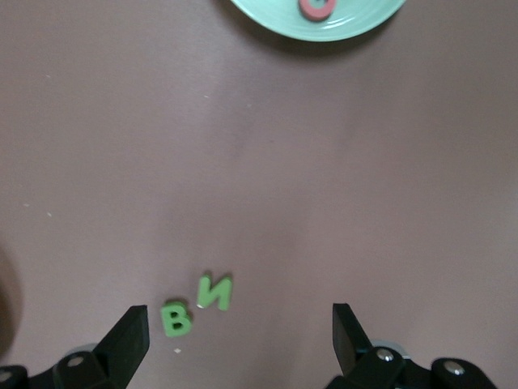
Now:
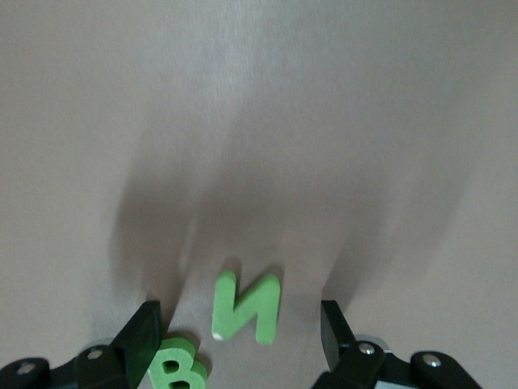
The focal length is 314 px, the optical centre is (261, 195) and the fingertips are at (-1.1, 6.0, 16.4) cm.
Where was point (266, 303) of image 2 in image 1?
[224, 291]
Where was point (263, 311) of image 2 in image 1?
[222, 294]
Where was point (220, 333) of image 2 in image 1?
[201, 304]
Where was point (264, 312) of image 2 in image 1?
[223, 295]
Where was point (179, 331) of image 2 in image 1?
[178, 298]
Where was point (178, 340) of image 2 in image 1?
[177, 302]
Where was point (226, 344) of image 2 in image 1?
[203, 309]
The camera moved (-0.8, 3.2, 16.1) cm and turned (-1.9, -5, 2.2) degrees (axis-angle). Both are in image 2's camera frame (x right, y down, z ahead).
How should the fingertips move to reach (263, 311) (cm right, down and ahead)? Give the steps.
Same point in image 1: (222, 294)
Lens distortion: small
Corrected for the turn = (222, 294) rotated by (1.9, 5, -2.2) degrees = (253, 283)
Shift in y = 283 - 311 = -28 px
Pixels from centre = 283 - 195 = 88 px
Depth = (focal length · move down - pixels from centre · move ahead) / shift = (314 · 3.2 - 88 · 16.1) / (-28) = (1004.8 - 1416.8) / (-28) = -412 / (-28) = 14.7 cm
Right of the camera = (x - centre x) · depth / focal length = (263 - 261) · 14.7 / 314 = 0.1 cm
Down from the camera = (y - centre y) · depth / focal length = (311 - 195) · 14.7 / 314 = 5.4 cm
Offset = (right, down, depth) - fingertips = (0.1, 5.4, 14.7) - (-1.1, 6.0, 16.4) = (1.2, -0.6, -1.7) cm
Would closing now pinch that exact spot? yes
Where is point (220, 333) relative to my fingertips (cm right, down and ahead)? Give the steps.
Same point in image 1: (201, 304)
Lens distortion: small
Corrected for the turn = (201, 304) rotated by (1.9, 5, -2.2) degrees = (233, 293)
Shift in y = 293 - 333 = -40 px
Pixels from centre = 293 - 195 = 98 px
Depth = (focal length · move down - pixels from centre · move ahead) / shift = (314 · 3.2 - 98 · 16.1) / (-40) = (1004.8 - 1577.8) / (-40) = -573 / (-40) = 14.3 cm
Right of the camera = (x - centre x) · depth / focal length = (220 - 261) · 14.3 / 314 = -1.9 cm
Down from the camera = (y - centre y) · depth / focal length = (333 - 195) · 14.3 / 314 = 6.3 cm
Offset = (right, down, depth) - fingertips = (-1.9, 6.3, 14.3) - (-1.1, 6.0, 16.4) = (-0.8, 0.3, -2.1) cm
Would closing now pinch that exact spot? yes
